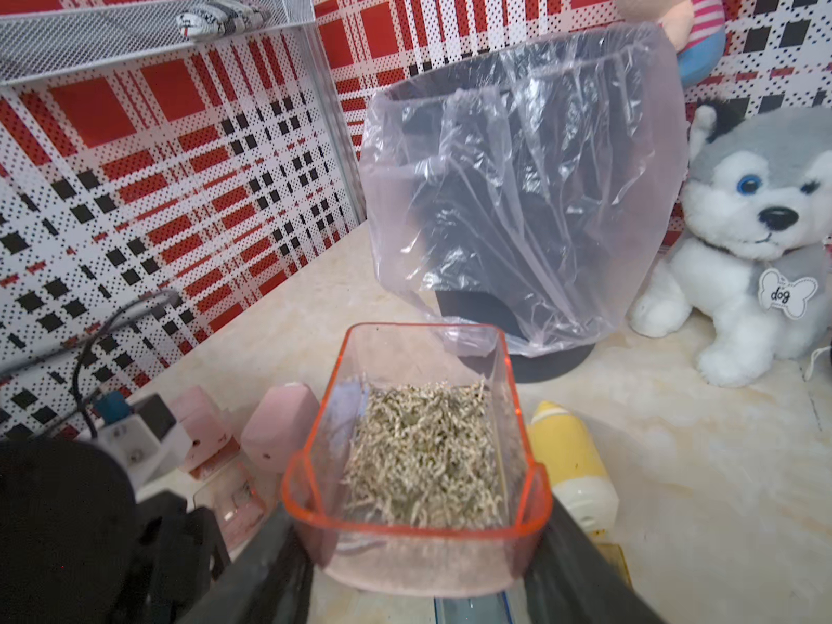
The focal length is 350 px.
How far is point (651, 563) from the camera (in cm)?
26.0
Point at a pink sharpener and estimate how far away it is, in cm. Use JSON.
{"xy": [272, 438], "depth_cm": 32.7}
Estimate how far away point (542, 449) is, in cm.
26.3
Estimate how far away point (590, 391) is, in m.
0.379
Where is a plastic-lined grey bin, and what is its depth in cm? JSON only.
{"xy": [525, 150], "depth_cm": 22.9}
